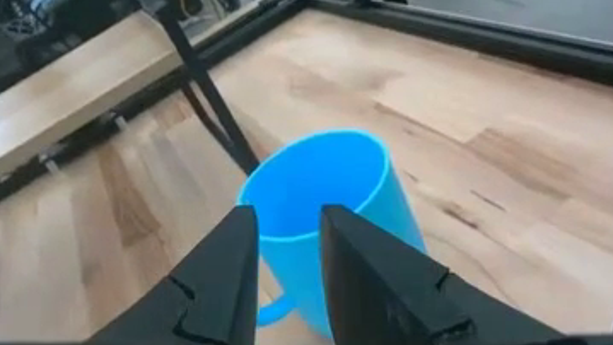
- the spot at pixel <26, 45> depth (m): 0.636
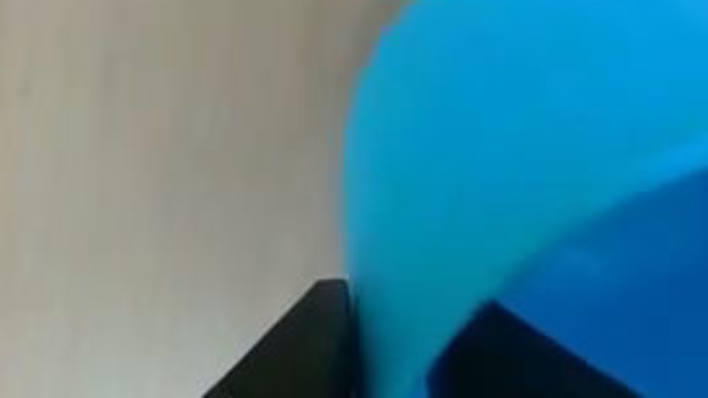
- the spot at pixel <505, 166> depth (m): 0.092
